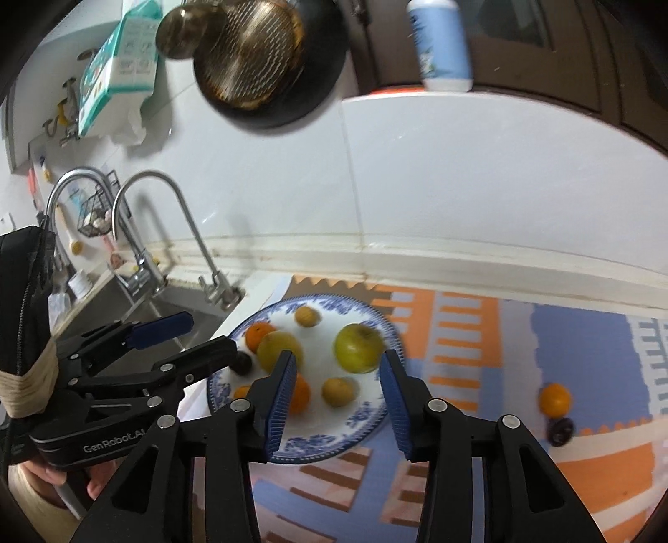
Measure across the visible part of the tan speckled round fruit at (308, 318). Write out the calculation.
Actual size ≈ 3.2 cm
Endpoints: (295, 311), (318, 323)
Size in pixels = √((318 − 295)² + (323 − 311)²) = 26 px
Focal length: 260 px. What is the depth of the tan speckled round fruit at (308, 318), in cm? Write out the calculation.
Distance from the camera = focal length × actual size ÷ size in pixels = 260 × 3.2 ÷ 26 = 32.0 cm
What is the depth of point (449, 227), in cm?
29.8
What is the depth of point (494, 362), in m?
0.23
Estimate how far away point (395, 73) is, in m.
0.24
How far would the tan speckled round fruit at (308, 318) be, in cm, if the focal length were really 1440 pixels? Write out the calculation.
Distance from the camera = focal length × actual size ÷ size in pixels = 1440 × 3.2 ÷ 26 = 177.2 cm
